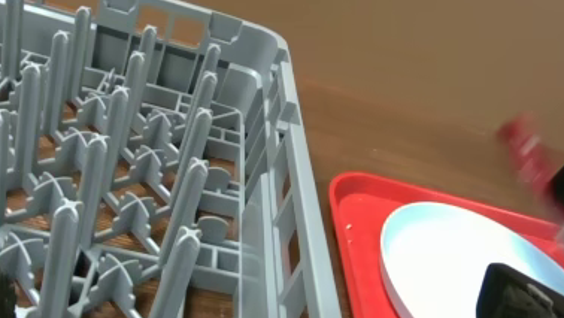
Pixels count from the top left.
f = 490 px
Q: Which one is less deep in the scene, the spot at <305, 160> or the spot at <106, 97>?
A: the spot at <305, 160>
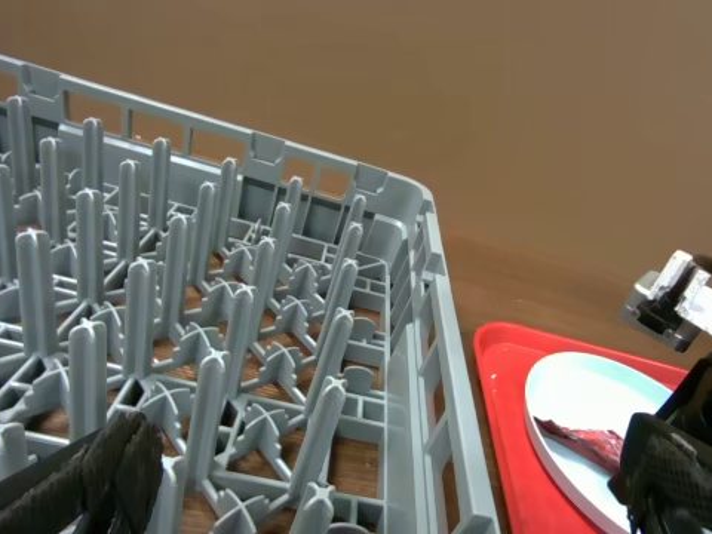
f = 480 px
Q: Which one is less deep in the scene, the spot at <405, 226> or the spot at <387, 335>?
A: the spot at <387, 335>
